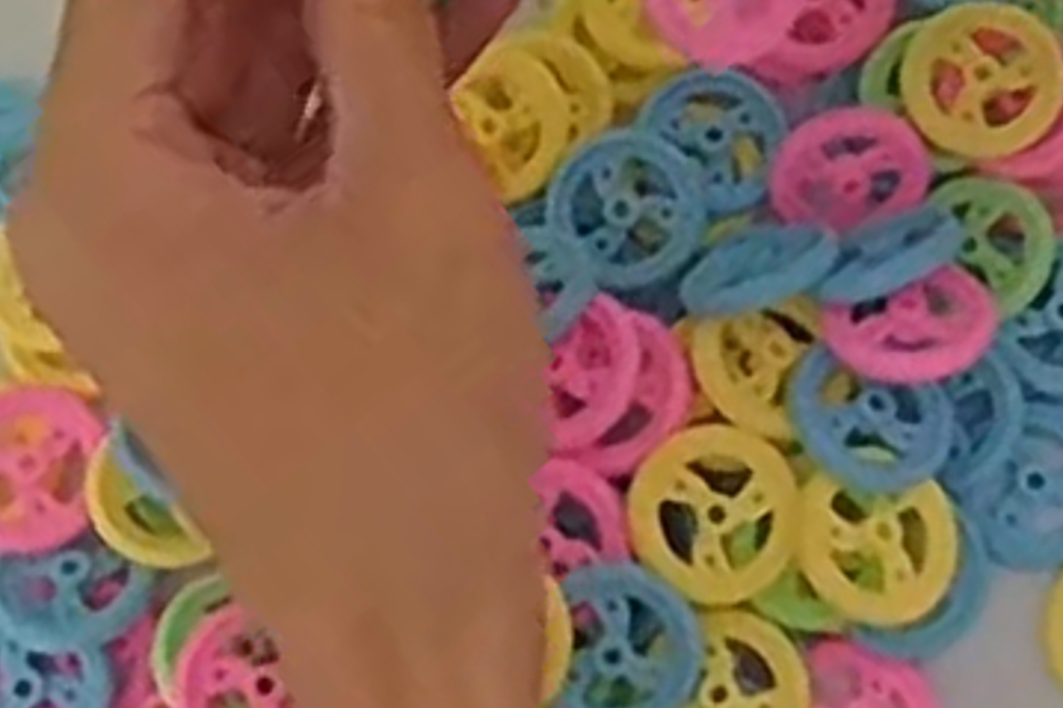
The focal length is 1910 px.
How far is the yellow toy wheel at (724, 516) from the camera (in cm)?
32.9
